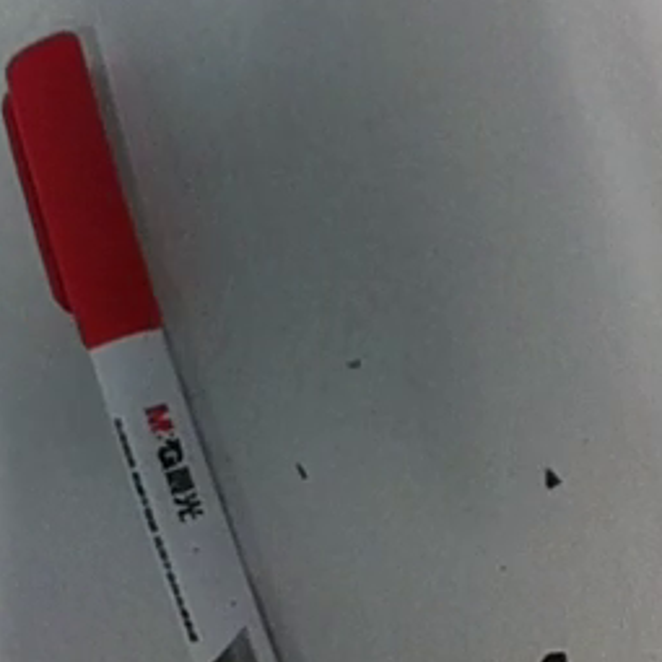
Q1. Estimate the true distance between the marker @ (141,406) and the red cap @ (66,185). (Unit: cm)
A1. 3.1 centimeters

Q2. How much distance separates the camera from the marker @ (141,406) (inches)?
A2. 4.6 inches

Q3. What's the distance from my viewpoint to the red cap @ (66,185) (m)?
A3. 0.117 meters

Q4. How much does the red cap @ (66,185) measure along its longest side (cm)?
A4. 4.2 centimeters

